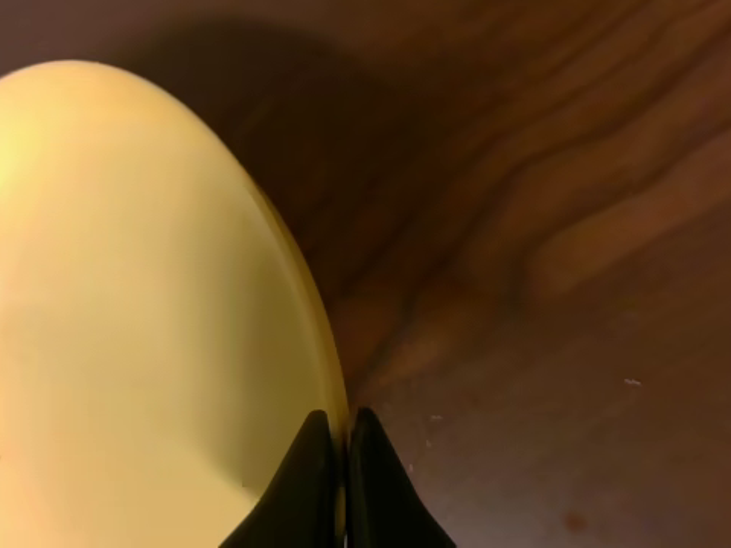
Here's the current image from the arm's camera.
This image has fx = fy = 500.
Length of the straight line joining the surface at (576,236) and the surface at (340,321)? Answer: 85 mm
How far is the surface at (576,236) from where the picture was taken? Answer: 169 mm
Camera distance of the surface at (334,279)? Answer: 178 mm
What's the depth to the surface at (207,49)? Answer: 196 mm
Next, the distance between the surface at (334,279) and the surface at (681,372). Answer: 115 mm
What's the camera depth reading for the surface at (451,430)? Answer: 167 mm
Along the viewing direction, how far away is the surface at (340,321)? Answer: 176 mm
Work out how far the surface at (681,372) is from the camera's viewpoint. Answer: 159 mm
